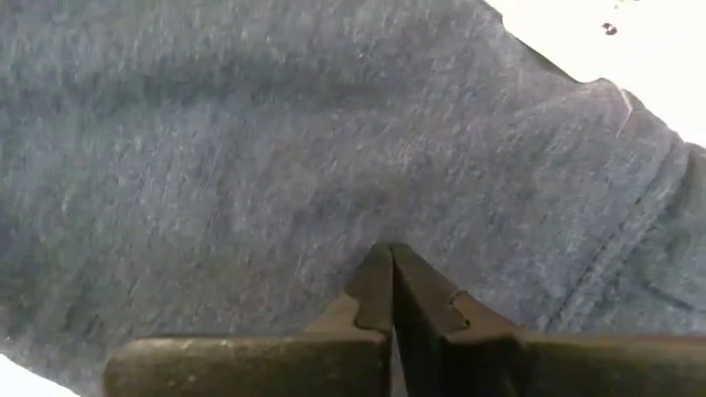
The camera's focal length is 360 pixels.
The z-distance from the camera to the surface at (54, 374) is 4.0 in.
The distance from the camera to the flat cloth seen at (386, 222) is 4.2 in.
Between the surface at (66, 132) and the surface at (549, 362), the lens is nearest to the surface at (549, 362).
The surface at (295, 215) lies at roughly 4.2 in from the camera.
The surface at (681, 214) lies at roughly 4.2 in from the camera.
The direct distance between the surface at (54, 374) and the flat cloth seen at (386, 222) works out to 4.2 in.
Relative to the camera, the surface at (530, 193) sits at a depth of 4.3 in.
